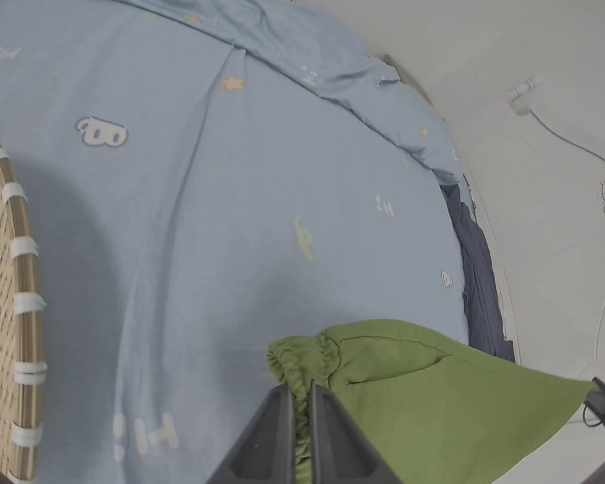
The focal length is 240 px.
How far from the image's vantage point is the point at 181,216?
191mm

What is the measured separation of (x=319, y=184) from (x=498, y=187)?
3.294 feet

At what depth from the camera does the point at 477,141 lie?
969 millimetres

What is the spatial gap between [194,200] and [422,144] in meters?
0.615

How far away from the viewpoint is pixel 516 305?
2.287ft

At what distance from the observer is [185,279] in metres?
0.174

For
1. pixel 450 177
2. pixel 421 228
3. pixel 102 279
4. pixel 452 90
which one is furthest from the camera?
pixel 452 90

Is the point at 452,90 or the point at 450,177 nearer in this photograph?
the point at 450,177

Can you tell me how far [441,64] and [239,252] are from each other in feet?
5.923

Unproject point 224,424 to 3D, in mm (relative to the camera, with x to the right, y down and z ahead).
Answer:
(-60, 138, 145)

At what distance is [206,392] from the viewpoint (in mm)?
149

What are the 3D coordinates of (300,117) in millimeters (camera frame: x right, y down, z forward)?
(-3, -196, 355)

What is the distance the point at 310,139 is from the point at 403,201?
0.764ft

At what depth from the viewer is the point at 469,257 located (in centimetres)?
57.8

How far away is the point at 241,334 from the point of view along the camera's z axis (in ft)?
0.602

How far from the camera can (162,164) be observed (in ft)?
0.642

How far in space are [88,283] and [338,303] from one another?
0.235 metres

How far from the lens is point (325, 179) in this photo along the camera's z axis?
1.074 feet

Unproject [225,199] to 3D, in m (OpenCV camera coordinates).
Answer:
(-0.074, -0.042, 0.223)

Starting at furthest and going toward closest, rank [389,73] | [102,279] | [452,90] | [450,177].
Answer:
[452,90] → [450,177] → [389,73] → [102,279]

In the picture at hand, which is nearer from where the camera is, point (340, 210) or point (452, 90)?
point (340, 210)

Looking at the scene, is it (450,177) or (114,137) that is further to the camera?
(450,177)

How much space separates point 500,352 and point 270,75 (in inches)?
38.23
